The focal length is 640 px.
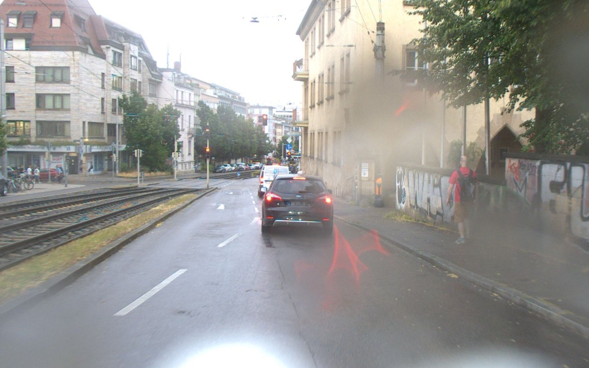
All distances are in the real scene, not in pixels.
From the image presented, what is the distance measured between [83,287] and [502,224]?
27.7 feet

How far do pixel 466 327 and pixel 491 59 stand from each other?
27.7 feet

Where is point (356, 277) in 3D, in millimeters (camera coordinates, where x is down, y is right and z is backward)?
(1431, 990, -10286)

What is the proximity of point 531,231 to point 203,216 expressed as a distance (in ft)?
44.6

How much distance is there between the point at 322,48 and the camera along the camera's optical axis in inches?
1747

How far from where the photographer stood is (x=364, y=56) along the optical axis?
30.6 metres

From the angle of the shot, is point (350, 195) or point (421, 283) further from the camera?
point (350, 195)

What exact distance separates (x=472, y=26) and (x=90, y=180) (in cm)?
7258

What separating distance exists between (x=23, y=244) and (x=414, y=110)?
2076 centimetres

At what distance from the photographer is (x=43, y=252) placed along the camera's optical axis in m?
12.4

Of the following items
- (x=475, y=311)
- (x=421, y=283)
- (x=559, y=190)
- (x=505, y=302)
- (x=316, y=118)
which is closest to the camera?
(x=475, y=311)

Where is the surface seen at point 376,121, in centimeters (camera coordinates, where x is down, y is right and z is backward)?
(-279, 387, -2999)

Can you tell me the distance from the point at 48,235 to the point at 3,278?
8557mm

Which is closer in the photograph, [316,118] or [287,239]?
[287,239]

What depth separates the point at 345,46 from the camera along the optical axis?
3416 centimetres

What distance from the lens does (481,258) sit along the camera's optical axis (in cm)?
1163

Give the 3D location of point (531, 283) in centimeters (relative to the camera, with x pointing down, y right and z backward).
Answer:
(139, 346, -927)

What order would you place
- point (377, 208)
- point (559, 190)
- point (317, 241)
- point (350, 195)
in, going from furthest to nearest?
point (350, 195) → point (377, 208) → point (317, 241) → point (559, 190)

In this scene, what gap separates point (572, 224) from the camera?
413 inches

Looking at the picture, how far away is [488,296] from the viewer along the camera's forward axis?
8798 millimetres

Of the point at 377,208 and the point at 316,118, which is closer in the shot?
the point at 377,208

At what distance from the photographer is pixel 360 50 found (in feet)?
100

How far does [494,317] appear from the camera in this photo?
293 inches
